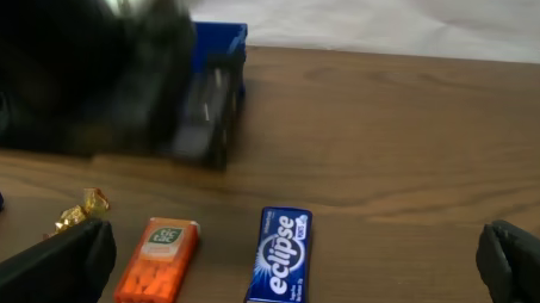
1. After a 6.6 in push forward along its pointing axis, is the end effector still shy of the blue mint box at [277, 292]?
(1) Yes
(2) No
(2)
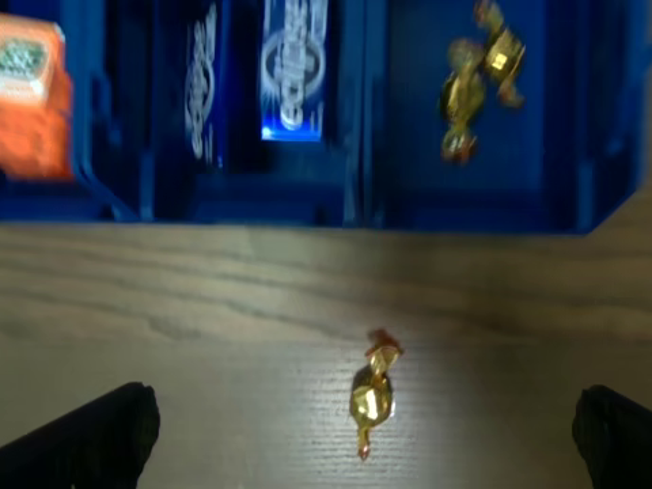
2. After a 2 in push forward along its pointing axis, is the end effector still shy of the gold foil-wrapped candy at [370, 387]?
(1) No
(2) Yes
(2)
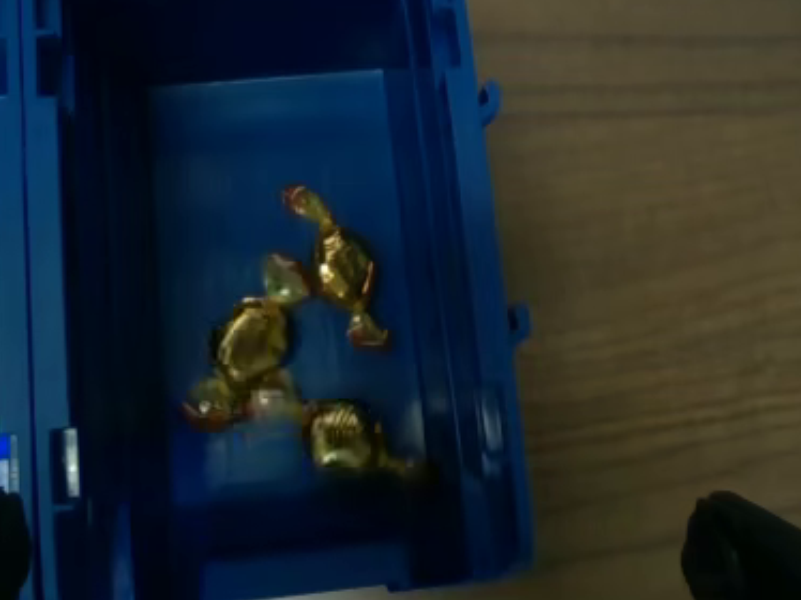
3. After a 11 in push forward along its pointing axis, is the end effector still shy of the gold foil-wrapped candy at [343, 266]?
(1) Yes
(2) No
(2)
